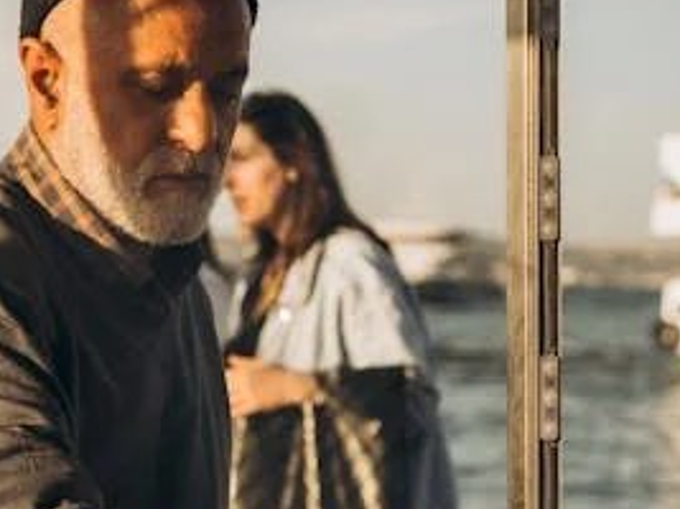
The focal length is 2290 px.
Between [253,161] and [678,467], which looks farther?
[678,467]

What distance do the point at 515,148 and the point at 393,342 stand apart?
9.71 feet

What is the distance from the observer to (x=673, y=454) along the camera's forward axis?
5421 cm

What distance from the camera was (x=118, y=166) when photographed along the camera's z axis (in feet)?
8.27

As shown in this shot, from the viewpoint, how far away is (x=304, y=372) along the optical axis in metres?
5.55

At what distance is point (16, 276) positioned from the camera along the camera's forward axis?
244 cm

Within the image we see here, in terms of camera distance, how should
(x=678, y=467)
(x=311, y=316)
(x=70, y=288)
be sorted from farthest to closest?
(x=678, y=467), (x=311, y=316), (x=70, y=288)

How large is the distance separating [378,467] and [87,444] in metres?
3.06

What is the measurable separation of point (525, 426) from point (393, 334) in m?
2.97

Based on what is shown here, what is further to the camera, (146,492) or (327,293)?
(327,293)

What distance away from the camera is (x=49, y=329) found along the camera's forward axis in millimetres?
2426

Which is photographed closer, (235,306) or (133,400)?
(133,400)

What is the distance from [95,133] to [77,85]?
65 mm

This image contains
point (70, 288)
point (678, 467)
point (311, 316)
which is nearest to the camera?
point (70, 288)

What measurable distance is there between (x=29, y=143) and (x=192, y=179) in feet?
0.71

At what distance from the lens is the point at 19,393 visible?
91.7 inches

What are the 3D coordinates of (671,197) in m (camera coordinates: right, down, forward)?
(10.26, -1.77, 71.05)

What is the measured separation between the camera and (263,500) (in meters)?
5.56

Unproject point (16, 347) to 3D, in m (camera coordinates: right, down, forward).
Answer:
(-0.34, 0.10, 2.37)

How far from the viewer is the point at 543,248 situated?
8.62 ft

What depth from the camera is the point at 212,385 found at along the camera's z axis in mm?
2784

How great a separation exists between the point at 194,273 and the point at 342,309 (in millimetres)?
2960

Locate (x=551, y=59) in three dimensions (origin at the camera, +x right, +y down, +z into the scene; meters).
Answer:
(0.25, -0.23, 2.67)
